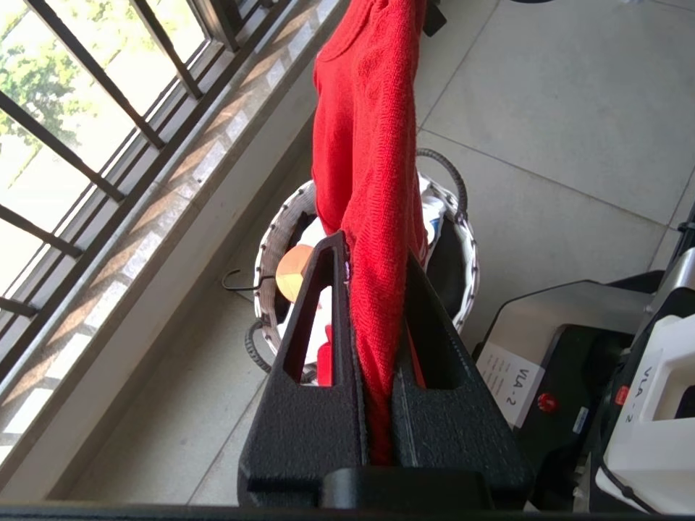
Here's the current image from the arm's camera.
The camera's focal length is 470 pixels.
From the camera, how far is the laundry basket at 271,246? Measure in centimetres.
83.5
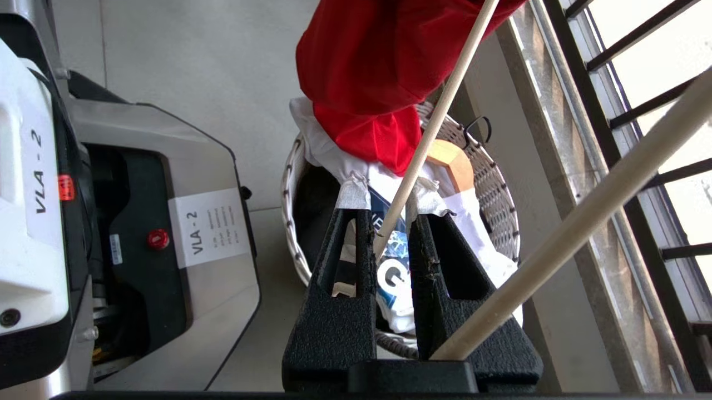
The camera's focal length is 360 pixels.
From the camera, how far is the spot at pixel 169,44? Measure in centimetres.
85.0
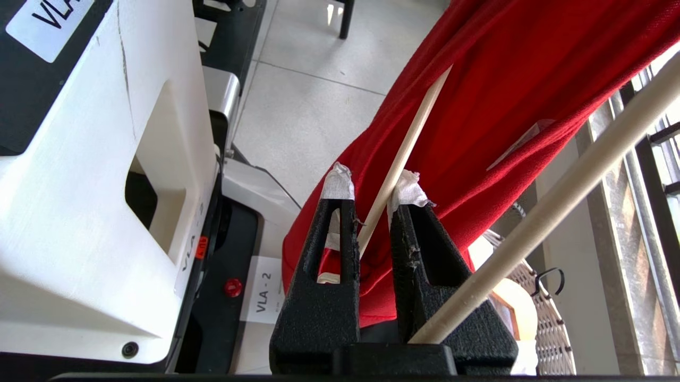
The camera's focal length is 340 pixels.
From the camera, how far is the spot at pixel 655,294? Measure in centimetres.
67.1
